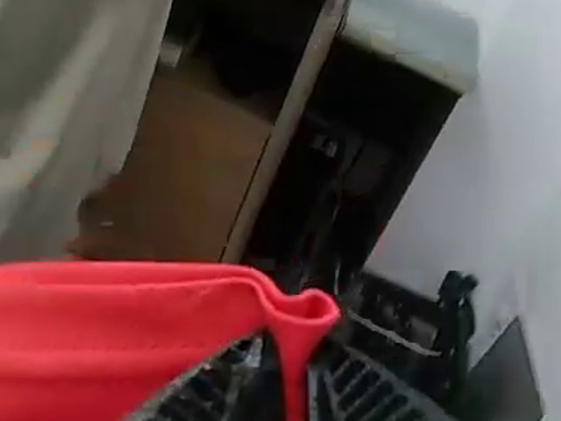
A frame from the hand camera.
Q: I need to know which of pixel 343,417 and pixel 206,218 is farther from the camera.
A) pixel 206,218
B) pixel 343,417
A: A)
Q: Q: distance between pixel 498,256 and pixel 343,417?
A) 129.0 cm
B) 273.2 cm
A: A)
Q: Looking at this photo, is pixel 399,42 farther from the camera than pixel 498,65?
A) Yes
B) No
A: B)
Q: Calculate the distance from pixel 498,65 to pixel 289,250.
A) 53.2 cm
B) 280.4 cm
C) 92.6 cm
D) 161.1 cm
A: A)
